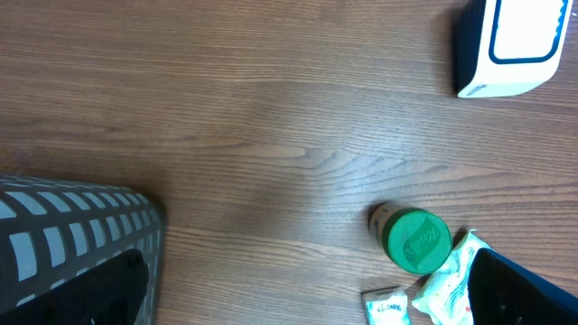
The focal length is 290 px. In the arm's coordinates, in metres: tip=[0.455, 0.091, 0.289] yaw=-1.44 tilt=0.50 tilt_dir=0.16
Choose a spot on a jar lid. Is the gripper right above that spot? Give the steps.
Jar lid: at (418, 244)
Where the gripper would land: (292, 198)
Gap right in the image: about 0.129 m
Gap up in the image: about -0.038 m
Image right, in the arm's axes = (cos(yaw), sin(yaw)) = (cos(-1.44), sin(-1.44)) = (0.130, -0.991)
Image up, in the arm's axes = (-sin(yaw), cos(yaw)) = (0.991, 0.130)
Move = gap right * image right + gap up * image up = 0.129 * (0.130, -0.991) + (-0.038) * (0.991, 0.130) = (-0.021, -0.133) m
New position = tip + move = (0.455, 0.091) + (-0.021, -0.133) = (0.434, -0.042) m
Length of the move = sqrt((-0.021)^2 + (-0.133)^2) = 0.135 m
Lined up (within 0.02 m)? 0.135 >= 0.02, so no
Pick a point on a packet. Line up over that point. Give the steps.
Packet: at (386, 301)
Where the gripper would land: (292, 198)
Gap right in the image: about 0.114 m
Gap up in the image: about -0.121 m
Image right, in the arm's axes = (cos(yaw), sin(yaw)) = (cos(-1.44), sin(-1.44)) = (0.130, -0.991)
Image up, in the arm's axes = (-sin(yaw), cos(yaw)) = (0.991, 0.130)
Move = gap right * image right + gap up * image up = 0.114 * (0.130, -0.991) + (-0.121) * (0.991, 0.130) = (-0.105, -0.129) m
New position = tip + move = (0.455, 0.091) + (-0.105, -0.129) = (0.350, -0.038) m
Length of the move = sqrt((-0.105)^2 + (-0.129)^2) = 0.166 m
Lined up already (within 0.02 m)? 0.166 >= 0.02, so no
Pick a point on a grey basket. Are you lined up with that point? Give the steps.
Grey basket: at (73, 222)
Where the gripper would land: (292, 198)
Gap right in the image: about -0.150 m
Gap up in the image: about -0.004 m
Image right, in the arm's axes = (cos(yaw), sin(yaw)) = (cos(-1.44), sin(-1.44)) = (0.130, -0.991)
Image up, in the arm's axes = (-sin(yaw), cos(yaw)) = (0.991, 0.130)
Move = gap right * image right + gap up * image up = -0.150 * (0.130, -0.991) + (-0.004) * (0.991, 0.130) = (-0.023, 0.148) m
New position = tip + move = (0.455, 0.091) + (-0.023, 0.148) = (0.432, 0.239) m
Length of the move = sqrt((-0.023)^2 + 0.148^2) = 0.150 m
Lined up (within 0.02 m)? 0.150 >= 0.02, so no
